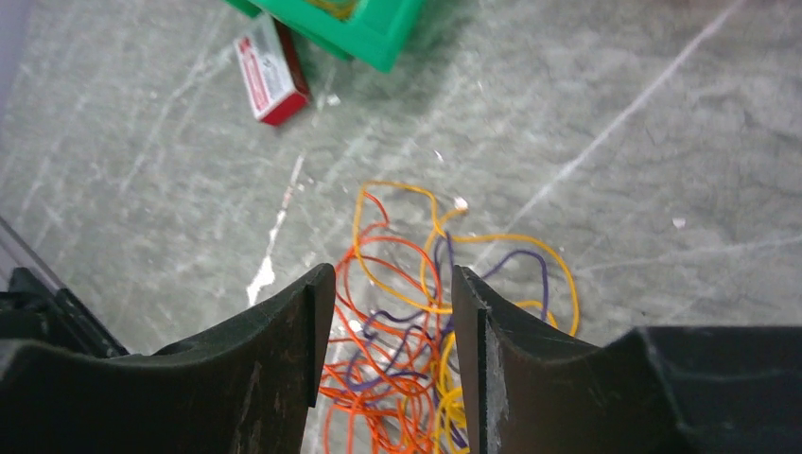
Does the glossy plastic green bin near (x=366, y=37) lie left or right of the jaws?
left
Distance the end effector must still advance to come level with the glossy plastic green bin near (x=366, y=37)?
about 12.1 centimetres
